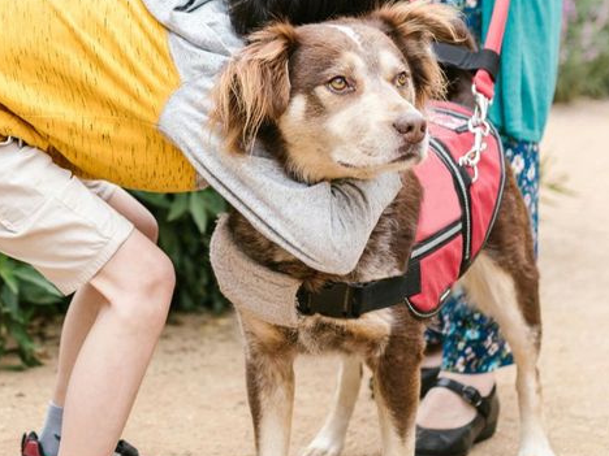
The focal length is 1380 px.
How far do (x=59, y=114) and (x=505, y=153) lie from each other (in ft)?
4.88

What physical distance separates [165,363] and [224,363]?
0.68 ft

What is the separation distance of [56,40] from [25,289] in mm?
2035

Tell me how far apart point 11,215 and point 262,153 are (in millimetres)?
546

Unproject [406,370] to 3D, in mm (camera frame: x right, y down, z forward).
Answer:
(230, 323, 3115)

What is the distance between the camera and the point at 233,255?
9.81 feet

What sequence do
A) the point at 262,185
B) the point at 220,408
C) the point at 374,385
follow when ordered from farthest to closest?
the point at 220,408, the point at 374,385, the point at 262,185

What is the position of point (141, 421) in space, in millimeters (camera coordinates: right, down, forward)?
(-498, 591, 4196)

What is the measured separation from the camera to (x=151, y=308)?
114 inches

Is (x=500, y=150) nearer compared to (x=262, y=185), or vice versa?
(x=262, y=185)

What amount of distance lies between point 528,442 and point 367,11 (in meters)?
1.45

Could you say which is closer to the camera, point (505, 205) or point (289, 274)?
point (289, 274)

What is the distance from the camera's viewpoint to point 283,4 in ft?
9.25

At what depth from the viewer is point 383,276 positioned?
3004mm

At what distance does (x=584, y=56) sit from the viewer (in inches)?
444

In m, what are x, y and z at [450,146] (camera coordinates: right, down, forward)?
(0.35, -0.20, 3.35)

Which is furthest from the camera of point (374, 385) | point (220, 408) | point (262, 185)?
point (220, 408)

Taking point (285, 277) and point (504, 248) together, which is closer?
point (285, 277)

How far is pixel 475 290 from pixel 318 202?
1.10 m

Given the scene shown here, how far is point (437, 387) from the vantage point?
13.0 ft

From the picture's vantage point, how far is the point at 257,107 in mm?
2638

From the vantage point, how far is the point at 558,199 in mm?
7776

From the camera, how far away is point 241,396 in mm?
4477
